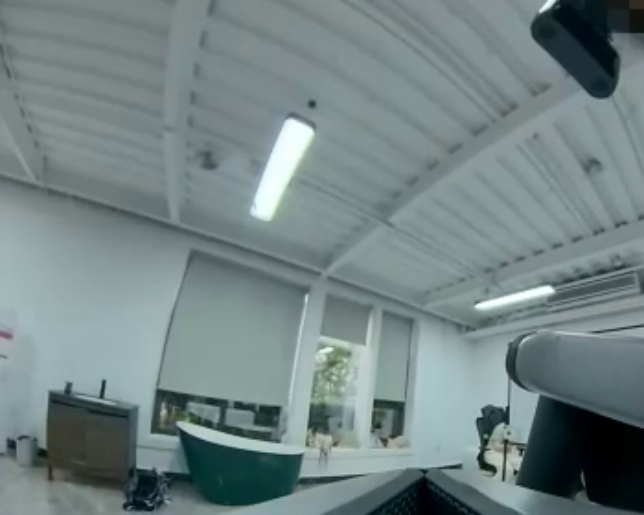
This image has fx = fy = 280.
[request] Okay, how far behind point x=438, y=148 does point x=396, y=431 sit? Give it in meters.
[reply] approx. 1.60 metres
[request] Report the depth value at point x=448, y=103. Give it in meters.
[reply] approx. 1.63 metres
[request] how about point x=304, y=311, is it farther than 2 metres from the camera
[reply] yes
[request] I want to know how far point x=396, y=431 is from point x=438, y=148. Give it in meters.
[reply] approx. 3.80 metres
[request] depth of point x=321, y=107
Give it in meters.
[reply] approx. 1.94 metres
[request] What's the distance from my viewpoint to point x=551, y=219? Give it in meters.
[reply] approx. 2.07 metres
